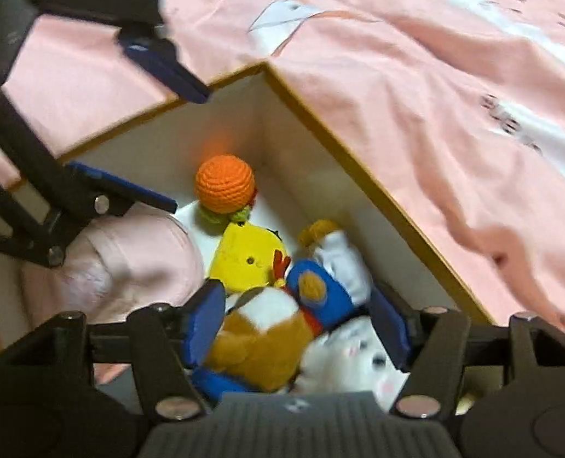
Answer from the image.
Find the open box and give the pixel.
(361, 173)

